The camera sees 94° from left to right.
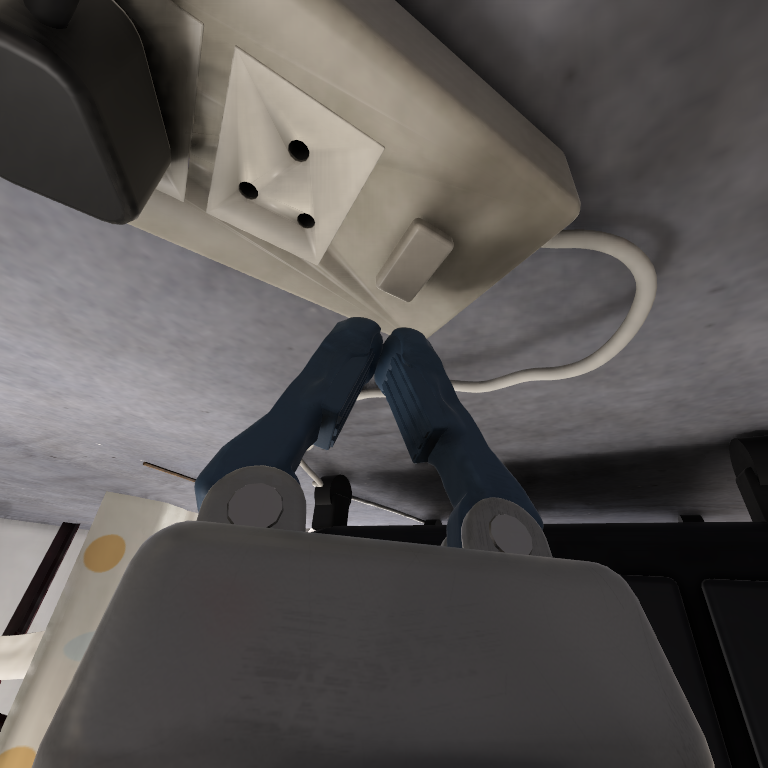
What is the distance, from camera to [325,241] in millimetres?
125

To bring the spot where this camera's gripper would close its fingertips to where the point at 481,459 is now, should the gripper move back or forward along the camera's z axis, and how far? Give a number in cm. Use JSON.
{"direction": "back", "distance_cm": 3.5}

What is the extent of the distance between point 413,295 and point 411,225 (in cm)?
2.5

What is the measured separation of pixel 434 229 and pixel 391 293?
2.7 cm

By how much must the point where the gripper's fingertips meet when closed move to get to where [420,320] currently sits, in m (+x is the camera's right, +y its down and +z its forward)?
(0.018, -0.016, 0.037)

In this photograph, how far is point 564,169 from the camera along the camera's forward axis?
11.5 cm

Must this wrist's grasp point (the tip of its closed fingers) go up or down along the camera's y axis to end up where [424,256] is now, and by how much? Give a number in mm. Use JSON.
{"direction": "up", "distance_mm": 31}

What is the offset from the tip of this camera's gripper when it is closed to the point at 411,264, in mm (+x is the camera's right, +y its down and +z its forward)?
(11, -29, 0)

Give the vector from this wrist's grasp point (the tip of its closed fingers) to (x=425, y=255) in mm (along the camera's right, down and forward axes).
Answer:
(16, -31, -2)

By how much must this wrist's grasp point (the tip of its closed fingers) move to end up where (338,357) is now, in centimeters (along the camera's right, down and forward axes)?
(-1.1, 0.5, -2.3)

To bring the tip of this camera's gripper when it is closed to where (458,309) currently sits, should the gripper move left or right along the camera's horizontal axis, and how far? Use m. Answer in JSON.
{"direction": "right", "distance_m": 0.034}

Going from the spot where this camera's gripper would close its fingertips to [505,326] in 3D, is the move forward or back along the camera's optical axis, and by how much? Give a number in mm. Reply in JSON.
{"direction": "forward", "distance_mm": 92}

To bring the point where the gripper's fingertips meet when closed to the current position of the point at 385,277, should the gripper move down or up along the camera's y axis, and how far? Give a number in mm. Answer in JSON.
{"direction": "up", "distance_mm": 25}

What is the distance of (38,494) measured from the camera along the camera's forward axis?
2.963 feet

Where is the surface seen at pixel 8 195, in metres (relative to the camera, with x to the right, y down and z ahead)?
(-0.168, -0.084, 0.159)

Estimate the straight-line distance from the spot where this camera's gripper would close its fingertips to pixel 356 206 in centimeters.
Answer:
4.5

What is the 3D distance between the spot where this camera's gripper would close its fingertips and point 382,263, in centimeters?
3.4

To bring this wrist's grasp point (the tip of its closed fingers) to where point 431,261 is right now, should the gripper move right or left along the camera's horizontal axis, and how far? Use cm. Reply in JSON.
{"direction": "right", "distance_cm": 1.8}

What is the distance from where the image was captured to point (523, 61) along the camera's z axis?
10.7cm

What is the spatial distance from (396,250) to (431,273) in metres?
0.015
